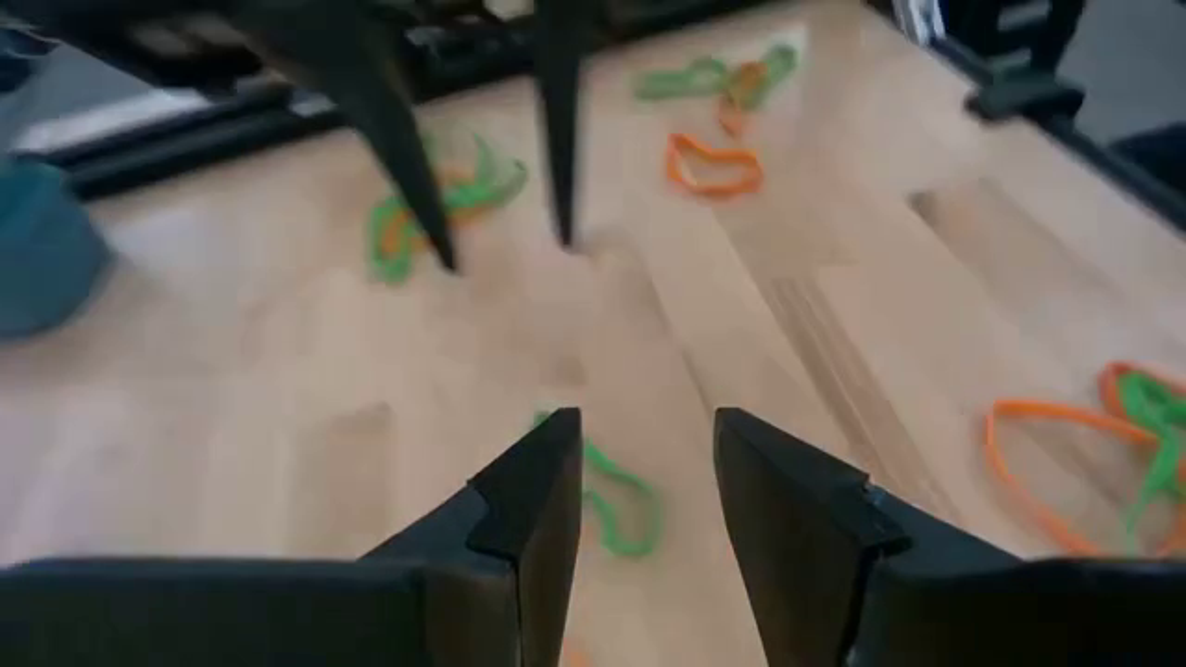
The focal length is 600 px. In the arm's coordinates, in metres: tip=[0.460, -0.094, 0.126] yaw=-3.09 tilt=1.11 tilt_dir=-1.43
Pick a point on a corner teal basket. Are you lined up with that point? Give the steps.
Corner teal basket: pixel (56, 252)
Going straight down, the gripper lands at: (696, 648)
Gap right in the image ≈ -0.365 m
Gap up in the image ≈ 0.227 m
Image right, in the arm's axes = (cos(yaw), sin(yaw)) = (cos(-3.09), sin(-3.09)) = (-0.999, -0.052)
Image up, in the arm's axes = (-sin(yaw), cos(yaw)) = (0.052, -0.999)
Move = gap right × image right + gap up × image up = -0.365 × (-0.999, -0.052) + 0.227 × (0.052, -0.999) = (0.376, -0.208) m
Target = tip + move = (0.460, -0.094) + (0.376, -0.208) = (0.836, -0.302) m
Distance to move = √(0.376² + (-0.208)²) = 0.430 m
Lined up (within 0.02 m)? 0.430 ≥ 0.02, so no
